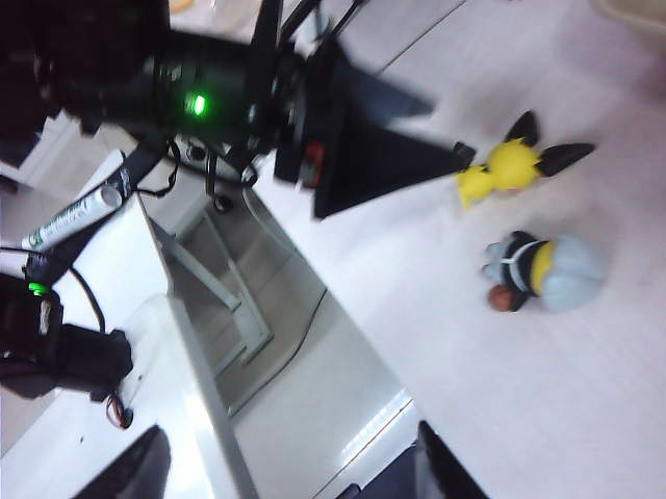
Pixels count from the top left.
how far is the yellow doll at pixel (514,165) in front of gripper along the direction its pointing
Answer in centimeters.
20.4 centimeters
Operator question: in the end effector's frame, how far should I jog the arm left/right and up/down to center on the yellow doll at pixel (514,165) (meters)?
0.108 meters to the right / 0.023 meters down
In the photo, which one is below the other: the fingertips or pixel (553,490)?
pixel (553,490)
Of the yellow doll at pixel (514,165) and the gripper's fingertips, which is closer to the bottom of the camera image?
the gripper's fingertips
